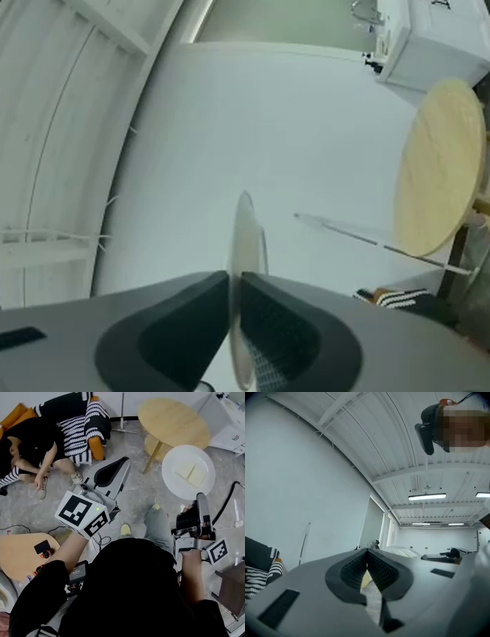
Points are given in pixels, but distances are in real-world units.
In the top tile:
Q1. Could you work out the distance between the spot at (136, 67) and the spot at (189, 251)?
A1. 1.58 meters

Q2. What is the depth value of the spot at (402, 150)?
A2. 1.07 meters

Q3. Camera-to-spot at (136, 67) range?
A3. 1.50 meters

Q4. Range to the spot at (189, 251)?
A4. 1.46 meters

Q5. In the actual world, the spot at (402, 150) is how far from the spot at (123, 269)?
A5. 2.24 meters

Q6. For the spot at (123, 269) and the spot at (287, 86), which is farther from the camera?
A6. the spot at (123, 269)

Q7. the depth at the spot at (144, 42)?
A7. 1.41 meters

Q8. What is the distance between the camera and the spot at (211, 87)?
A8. 1.47 meters

